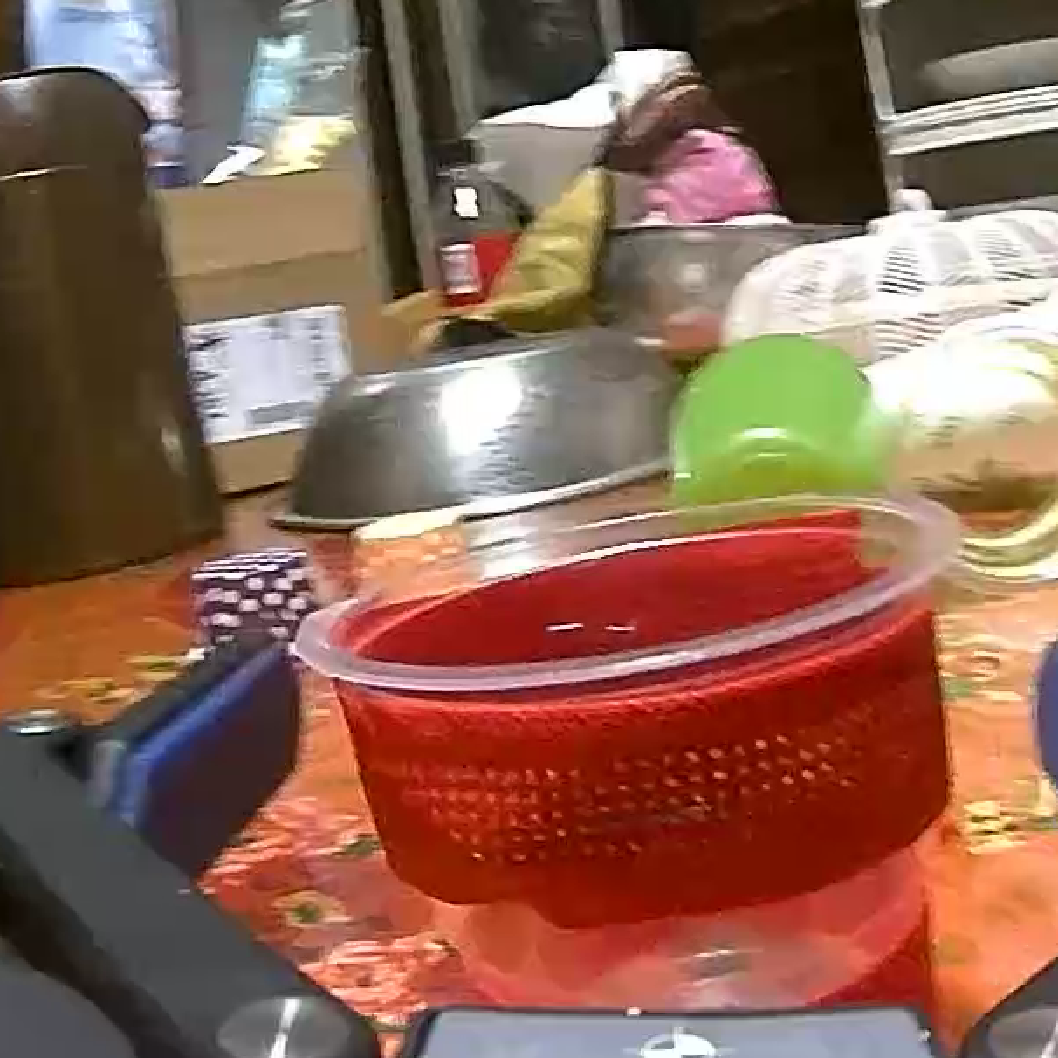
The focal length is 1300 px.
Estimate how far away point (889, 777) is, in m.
0.127
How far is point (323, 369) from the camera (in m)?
0.820
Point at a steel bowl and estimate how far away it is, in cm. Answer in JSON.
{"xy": [535, 418], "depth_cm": 64.4}
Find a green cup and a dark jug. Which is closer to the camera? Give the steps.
Green cup: pixel (776, 418), depth ≈ 37.4 cm
Dark jug: pixel (0, 315), depth ≈ 59.4 cm
Comparison: 37.4 < 59.4
Closer to the camera: green cup
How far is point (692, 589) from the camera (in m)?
0.163
